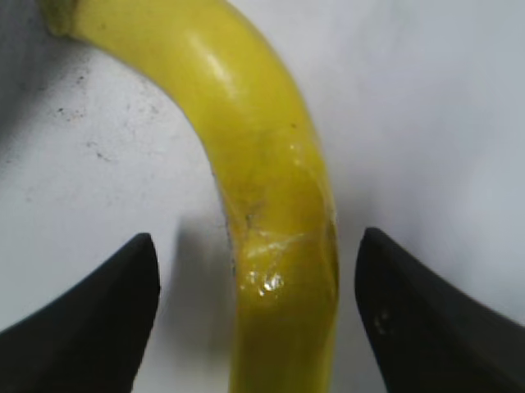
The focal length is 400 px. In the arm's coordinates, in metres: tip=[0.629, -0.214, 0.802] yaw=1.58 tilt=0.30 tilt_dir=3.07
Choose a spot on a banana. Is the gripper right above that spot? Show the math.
Banana: at (262, 164)
Where the gripper would land: (260, 265)
Gap right in the image ≈ 0.000 m
Gap up in the image ≈ 0.031 m
Image right, in the arm's axes = (cos(yaw), sin(yaw)) = (cos(1.58), sin(1.58)) = (-0.009, 1.000)
Image up, in the arm's axes = (-sin(yaw), cos(yaw)) = (-1.000, -0.009)
Move = gap right × image right + gap up × image up = 0.000 × (-0.009, 1.000) + 0.031 × (-1.000, -0.009) = (-0.031, 0.000) m
Goal = tip + move = (0.629, -0.214) + (-0.031, 0.000) = (0.598, -0.214) m
Length of the move = √((-0.031)² + 0.000²) = 0.031 m
Lined up (within 0.02 m)? 0.031 ≥ 0.02, so no
